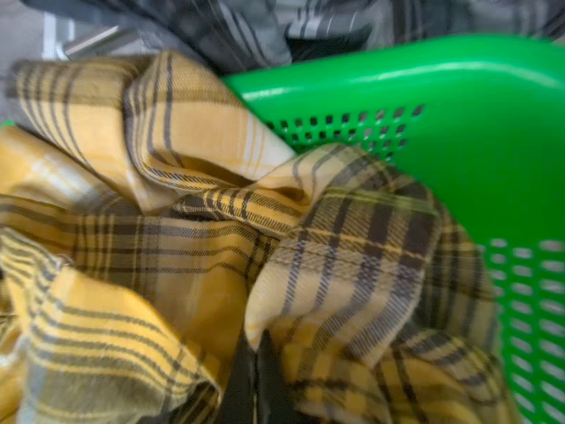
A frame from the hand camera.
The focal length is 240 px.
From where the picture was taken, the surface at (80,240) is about 5.0 inches away.
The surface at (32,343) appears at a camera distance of 3.6 inches.
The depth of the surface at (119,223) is 5.2 inches.
